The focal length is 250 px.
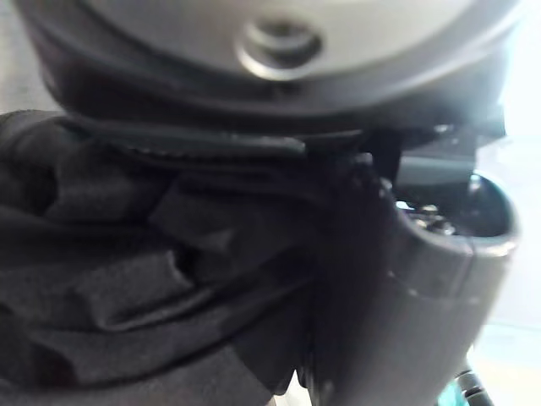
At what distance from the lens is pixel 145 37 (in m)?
0.04

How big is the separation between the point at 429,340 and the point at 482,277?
14mm

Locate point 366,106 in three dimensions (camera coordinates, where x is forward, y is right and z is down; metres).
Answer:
(0.045, 0.015, -0.020)

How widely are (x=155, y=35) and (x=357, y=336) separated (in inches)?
2.52

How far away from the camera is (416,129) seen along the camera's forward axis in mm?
46

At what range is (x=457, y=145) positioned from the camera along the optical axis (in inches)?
1.78

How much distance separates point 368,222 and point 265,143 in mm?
27

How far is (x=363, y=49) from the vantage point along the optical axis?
0.04 metres

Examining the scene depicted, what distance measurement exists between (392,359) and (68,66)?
0.254 ft

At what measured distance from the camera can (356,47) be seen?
1.60 inches

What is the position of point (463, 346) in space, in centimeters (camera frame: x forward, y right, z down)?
(4.5, 3.2, 2.3)

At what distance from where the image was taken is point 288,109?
47mm

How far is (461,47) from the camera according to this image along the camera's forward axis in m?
0.04

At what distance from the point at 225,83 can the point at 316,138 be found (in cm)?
2.0

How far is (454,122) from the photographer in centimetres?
4.6

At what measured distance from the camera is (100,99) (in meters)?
0.05

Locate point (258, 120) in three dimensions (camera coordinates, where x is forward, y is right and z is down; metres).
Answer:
(0.049, -0.005, -0.019)
